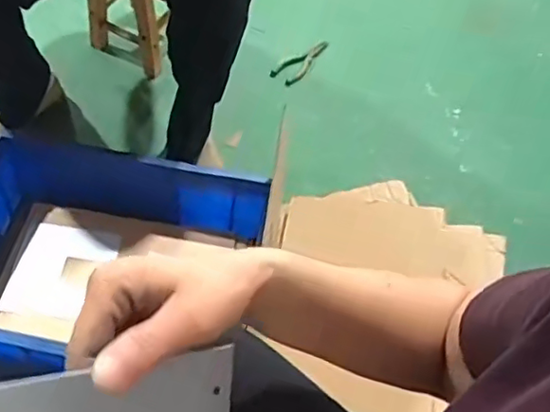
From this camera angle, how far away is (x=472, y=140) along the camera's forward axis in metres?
1.477

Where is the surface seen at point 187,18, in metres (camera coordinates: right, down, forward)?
(-0.174, -0.368, 1.208)

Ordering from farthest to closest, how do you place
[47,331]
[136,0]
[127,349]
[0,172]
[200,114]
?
[136,0], [200,114], [0,172], [47,331], [127,349]

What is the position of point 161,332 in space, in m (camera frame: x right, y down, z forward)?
(-0.057, 0.063, 0.305)

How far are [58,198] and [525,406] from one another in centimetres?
98.5

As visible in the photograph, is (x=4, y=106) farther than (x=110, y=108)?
No

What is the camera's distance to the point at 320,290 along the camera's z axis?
0.404m

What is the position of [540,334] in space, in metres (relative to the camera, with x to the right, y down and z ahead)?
(0.121, 0.059, 0.293)

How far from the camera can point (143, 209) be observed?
1116mm

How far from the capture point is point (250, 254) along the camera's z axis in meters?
0.372

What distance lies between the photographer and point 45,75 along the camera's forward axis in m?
1.186

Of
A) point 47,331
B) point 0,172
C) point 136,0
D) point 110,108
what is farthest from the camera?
point 110,108

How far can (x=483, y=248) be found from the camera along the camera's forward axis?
111.4 centimetres

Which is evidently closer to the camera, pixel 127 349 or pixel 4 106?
pixel 127 349

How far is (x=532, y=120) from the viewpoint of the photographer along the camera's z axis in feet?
5.060

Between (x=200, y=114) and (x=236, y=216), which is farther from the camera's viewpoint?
(x=200, y=114)

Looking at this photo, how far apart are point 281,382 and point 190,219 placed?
0.636 metres

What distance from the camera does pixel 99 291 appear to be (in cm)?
31.4

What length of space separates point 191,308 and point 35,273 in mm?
764

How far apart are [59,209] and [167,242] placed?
0.674 feet

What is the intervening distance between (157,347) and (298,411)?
0.788ft

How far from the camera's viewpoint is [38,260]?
3.331 ft

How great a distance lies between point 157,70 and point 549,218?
3.314 feet
